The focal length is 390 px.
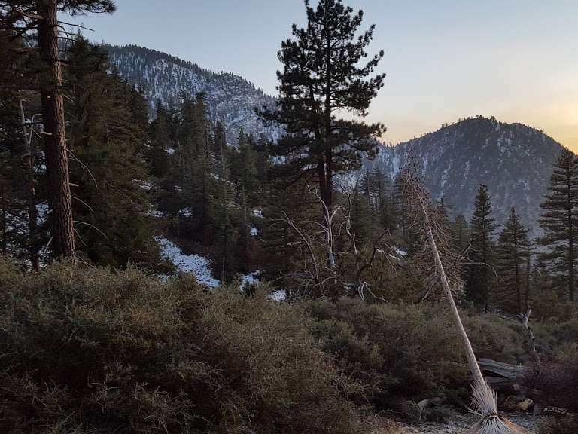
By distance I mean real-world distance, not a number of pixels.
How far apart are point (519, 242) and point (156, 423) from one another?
111 ft

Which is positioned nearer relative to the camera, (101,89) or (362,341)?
(362,341)

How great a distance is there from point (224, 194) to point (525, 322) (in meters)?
28.7

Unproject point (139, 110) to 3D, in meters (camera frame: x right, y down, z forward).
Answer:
(-16.89, -12.11, 45.39)

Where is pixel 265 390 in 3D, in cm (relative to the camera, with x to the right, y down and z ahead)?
(-21, 160, 362)

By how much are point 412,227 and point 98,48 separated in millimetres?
6762

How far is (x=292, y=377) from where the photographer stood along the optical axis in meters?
4.15

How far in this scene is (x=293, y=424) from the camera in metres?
4.03

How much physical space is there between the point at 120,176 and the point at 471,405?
12814 mm

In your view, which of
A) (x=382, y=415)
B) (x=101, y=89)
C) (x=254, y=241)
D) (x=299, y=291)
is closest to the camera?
(x=382, y=415)

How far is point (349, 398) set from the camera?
663 cm

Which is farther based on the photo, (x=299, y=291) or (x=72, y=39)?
(x=299, y=291)

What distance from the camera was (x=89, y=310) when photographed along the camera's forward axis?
139 inches

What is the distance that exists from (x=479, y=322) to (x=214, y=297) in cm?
849

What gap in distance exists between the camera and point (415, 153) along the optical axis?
7.48 meters

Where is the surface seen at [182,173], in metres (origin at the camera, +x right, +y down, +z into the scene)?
(-11.09, -4.54, 41.61)

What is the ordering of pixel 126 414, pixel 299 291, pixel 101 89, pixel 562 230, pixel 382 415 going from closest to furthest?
pixel 126 414 < pixel 382 415 < pixel 299 291 < pixel 101 89 < pixel 562 230

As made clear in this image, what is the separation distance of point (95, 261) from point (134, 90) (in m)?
39.5

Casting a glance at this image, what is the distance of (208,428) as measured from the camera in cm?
350

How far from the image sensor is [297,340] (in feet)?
15.4

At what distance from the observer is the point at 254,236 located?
1556 inches

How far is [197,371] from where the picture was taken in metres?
3.46

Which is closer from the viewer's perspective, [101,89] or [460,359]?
[460,359]
